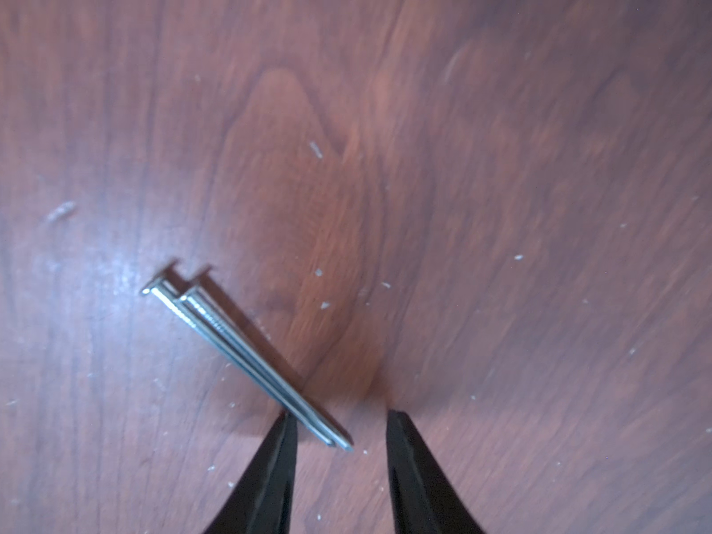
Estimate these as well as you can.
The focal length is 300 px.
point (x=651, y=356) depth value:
11.5 cm
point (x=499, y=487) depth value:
13.0 cm
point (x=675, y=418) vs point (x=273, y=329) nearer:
Point (x=273, y=329)
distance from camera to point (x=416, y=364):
9.4 cm
